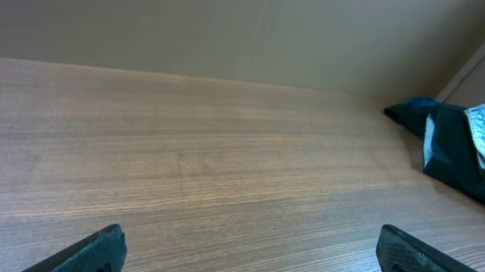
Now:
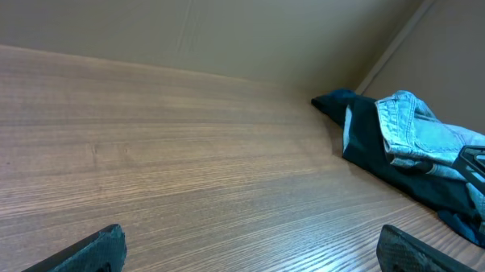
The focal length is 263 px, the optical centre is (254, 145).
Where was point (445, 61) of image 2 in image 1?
out of view
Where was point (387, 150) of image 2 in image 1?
[483, 166]
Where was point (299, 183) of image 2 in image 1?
[374, 198]
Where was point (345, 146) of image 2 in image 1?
[426, 160]
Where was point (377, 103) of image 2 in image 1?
[468, 111]
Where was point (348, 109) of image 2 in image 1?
[429, 118]
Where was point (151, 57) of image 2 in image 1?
[225, 72]
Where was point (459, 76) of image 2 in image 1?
out of view
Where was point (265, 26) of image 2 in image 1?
[335, 35]
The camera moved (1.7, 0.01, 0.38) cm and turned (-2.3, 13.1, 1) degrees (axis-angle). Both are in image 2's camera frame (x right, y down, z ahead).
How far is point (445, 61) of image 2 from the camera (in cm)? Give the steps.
Same point in image 1: out of view, so can't triangulate
Estimated depth ≈ 82.4 cm
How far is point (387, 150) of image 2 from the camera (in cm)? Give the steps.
Same point in image 1: (483, 166)
Lens distortion: small
Without the rotation = (483, 166) rotated by (2.3, -13.1, -1) degrees = (393, 150)
Parallax in x = 393 - 387 = 6 px, too small to triangulate
Estimated depth ≈ 53.3 cm
